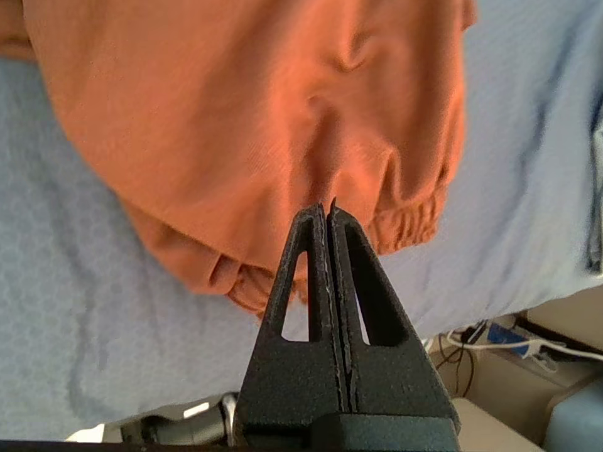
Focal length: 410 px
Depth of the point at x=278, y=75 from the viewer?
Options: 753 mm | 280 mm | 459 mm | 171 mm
171 mm
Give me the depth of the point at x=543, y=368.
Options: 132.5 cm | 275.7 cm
132.5 cm
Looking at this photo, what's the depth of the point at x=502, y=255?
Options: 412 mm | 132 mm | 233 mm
412 mm
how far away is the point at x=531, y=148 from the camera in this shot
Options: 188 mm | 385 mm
385 mm
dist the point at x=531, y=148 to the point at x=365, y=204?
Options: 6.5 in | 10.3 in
10.3 in
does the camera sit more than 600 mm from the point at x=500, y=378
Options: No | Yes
Yes
